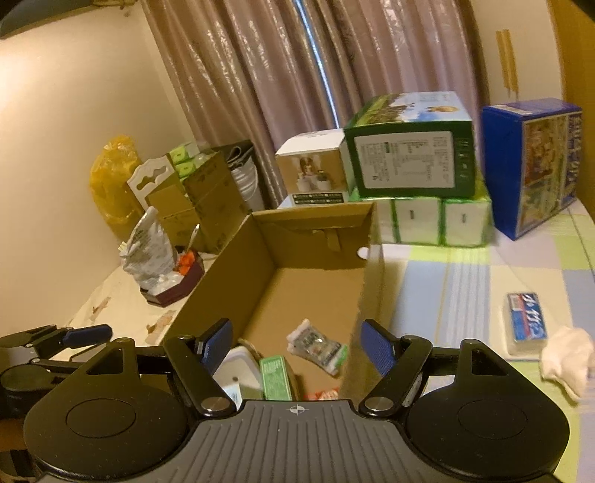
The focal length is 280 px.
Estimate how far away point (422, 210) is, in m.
0.423
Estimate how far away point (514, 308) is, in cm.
27.5
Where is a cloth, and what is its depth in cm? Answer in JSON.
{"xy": [464, 297], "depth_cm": 35.4}
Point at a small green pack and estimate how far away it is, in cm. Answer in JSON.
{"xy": [275, 379], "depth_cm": 29.0}
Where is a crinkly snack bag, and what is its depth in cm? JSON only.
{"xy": [318, 347], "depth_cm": 34.8}
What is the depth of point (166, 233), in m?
1.228
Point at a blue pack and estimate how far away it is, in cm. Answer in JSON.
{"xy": [526, 320], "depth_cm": 25.4}
